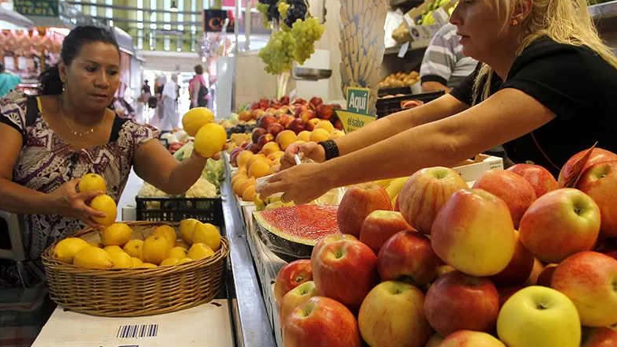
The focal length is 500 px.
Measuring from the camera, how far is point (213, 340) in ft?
5.25

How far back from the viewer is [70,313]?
1745 mm

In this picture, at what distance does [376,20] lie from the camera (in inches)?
88.2

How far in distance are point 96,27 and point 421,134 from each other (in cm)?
176

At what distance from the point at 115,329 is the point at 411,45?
381 cm

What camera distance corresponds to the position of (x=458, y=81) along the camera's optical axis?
3679 millimetres

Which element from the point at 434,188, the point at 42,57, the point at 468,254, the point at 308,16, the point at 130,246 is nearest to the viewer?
the point at 468,254

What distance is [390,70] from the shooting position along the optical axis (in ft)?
18.8

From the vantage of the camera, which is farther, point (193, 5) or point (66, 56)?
point (193, 5)

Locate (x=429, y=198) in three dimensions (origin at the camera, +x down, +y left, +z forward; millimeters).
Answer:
(40, -193, 796)

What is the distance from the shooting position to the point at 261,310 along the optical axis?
1283 mm

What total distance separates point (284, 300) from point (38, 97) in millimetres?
1879

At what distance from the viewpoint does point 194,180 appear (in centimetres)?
227

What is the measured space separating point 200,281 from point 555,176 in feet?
4.15

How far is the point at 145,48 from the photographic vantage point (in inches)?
972

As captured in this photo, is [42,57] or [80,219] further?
[42,57]

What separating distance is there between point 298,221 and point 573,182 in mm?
784

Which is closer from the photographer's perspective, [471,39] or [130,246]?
[471,39]

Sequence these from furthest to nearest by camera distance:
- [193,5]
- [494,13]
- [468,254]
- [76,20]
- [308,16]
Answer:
[193,5] → [76,20] → [308,16] → [494,13] → [468,254]

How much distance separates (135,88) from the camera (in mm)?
23255

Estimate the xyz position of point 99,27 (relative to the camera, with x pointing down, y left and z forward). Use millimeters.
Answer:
(-691, 986, 2384)

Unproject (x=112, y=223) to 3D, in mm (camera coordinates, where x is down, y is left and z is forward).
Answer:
(195, 761, 1969)

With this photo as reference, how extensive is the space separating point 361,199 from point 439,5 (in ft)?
12.7
